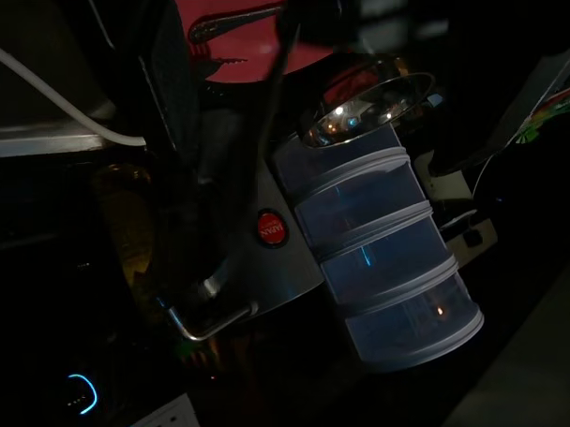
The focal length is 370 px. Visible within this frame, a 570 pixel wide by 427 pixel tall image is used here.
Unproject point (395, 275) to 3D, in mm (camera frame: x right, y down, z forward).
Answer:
(168, 96, 565)

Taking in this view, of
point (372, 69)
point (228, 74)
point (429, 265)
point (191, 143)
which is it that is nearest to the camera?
point (191, 143)

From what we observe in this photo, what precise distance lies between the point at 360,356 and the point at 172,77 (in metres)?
0.582

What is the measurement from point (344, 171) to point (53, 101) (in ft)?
1.277

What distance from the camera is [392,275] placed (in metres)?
0.568

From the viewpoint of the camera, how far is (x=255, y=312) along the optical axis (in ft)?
1.303

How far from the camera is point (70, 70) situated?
0.401m

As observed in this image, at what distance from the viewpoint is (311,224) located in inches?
24.87

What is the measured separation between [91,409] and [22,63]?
0.398 meters

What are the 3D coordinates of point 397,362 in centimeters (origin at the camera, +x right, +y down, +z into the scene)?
(17.0, 22.5, 55.0)

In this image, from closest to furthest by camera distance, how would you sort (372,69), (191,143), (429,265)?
(191,143), (372,69), (429,265)

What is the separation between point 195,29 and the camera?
27.9cm

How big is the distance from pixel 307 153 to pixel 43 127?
366mm

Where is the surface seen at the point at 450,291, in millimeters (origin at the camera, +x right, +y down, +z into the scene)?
(257, 122, 572)

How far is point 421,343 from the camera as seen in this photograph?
545 millimetres

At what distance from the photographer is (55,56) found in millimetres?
397

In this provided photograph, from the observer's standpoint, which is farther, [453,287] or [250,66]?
[453,287]

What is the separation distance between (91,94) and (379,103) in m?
0.352

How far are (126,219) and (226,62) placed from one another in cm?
27.3

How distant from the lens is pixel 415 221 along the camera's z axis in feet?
1.855

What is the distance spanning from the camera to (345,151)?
599 mm

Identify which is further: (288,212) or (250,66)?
(288,212)

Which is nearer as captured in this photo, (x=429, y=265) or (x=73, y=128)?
(x=73, y=128)
